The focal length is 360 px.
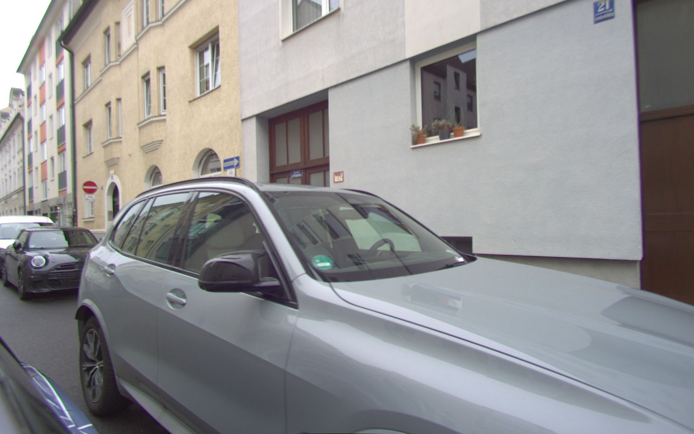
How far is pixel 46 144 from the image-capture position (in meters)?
25.8

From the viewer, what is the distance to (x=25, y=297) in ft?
23.4

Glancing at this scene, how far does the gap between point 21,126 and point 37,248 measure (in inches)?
1361

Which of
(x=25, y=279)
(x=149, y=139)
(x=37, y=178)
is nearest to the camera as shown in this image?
(x=25, y=279)

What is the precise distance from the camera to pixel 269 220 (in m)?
2.63

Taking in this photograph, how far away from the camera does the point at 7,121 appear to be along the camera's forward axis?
40.4 meters

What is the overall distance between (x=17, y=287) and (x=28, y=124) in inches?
1257

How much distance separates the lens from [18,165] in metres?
33.9

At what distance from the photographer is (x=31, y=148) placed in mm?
29997

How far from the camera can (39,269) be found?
23.2ft

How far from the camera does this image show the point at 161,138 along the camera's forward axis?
40.6 ft

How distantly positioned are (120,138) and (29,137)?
2266cm

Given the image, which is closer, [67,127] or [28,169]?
[67,127]

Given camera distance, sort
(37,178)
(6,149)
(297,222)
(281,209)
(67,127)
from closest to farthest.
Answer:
1. (281,209)
2. (297,222)
3. (67,127)
4. (37,178)
5. (6,149)

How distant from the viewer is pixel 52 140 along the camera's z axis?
24.0m

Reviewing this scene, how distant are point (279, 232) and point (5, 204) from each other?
52.7 metres

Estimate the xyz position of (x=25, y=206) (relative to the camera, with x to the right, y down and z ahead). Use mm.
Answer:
(-27457, -757, 31343)

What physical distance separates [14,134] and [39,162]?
13630 mm

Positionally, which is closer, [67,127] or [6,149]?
[67,127]

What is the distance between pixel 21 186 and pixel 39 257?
115ft

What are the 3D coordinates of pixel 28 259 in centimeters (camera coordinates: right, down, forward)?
(-618, 83, 711)

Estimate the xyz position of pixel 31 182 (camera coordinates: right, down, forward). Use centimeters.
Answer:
(-2581, -269, 3002)

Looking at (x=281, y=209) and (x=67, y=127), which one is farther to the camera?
(x=67, y=127)
